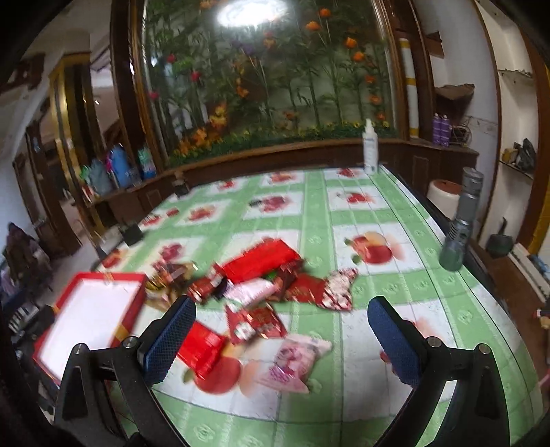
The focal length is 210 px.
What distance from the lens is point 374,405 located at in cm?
13.6

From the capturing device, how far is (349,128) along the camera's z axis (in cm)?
121.8

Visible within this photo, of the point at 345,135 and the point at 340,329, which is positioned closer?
the point at 340,329

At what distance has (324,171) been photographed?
0.680m

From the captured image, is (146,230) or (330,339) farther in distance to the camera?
(146,230)

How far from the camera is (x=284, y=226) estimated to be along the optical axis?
1.403ft

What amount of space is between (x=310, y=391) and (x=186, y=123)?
64.43 inches

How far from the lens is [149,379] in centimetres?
5.4

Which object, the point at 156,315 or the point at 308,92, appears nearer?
the point at 156,315

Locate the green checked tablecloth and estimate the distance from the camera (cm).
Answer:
(395, 213), 39.9 cm

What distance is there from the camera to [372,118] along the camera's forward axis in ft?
3.814

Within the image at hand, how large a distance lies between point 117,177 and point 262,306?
6.018ft

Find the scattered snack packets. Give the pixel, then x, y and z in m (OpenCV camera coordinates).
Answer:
(261, 292), at (-0.024, 0.069, 0.254)

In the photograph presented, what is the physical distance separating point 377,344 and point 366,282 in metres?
0.095

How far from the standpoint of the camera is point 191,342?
21.4 centimetres

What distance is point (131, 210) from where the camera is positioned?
1421mm

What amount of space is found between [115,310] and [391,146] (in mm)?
1517

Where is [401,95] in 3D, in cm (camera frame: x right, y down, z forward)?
(78.5, -91.4, 98.4)

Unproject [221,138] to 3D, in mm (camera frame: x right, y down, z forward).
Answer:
(-408, -676, 1313)
